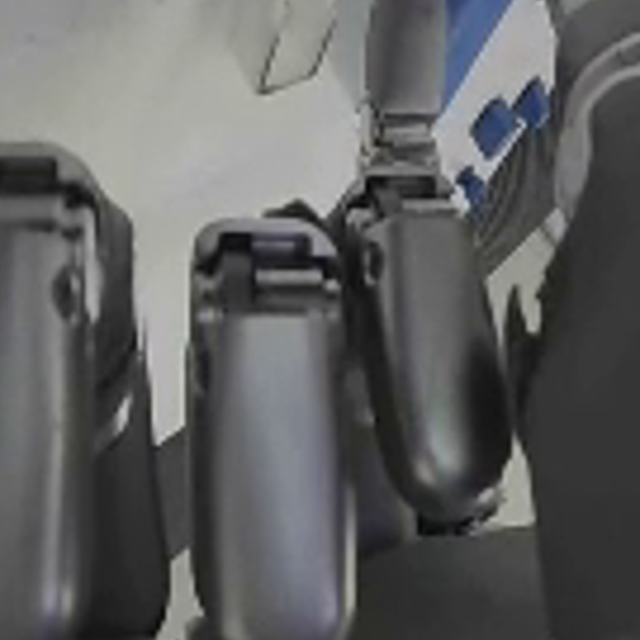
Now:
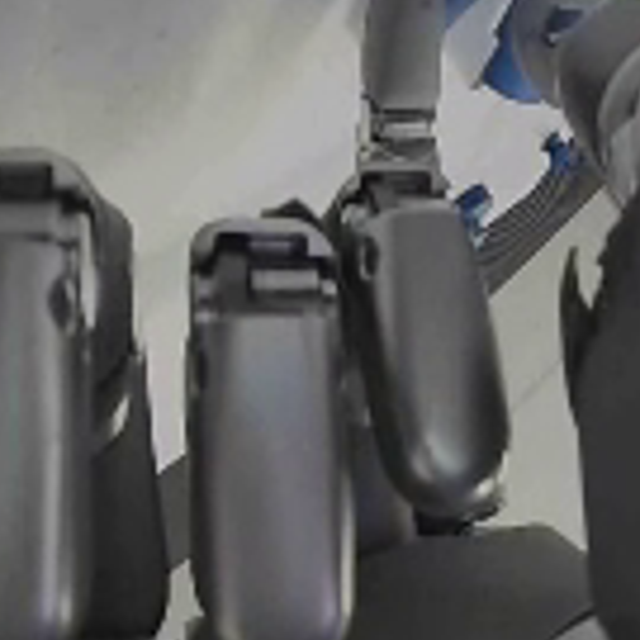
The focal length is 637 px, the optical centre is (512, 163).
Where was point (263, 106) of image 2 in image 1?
[147, 117]
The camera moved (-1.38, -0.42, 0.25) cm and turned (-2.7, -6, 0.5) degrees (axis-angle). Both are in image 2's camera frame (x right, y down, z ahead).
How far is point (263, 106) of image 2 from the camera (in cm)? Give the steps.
Same point in image 1: (147, 117)
Lens distortion: too large to triangulate
Depth by eye: about 14.2 cm
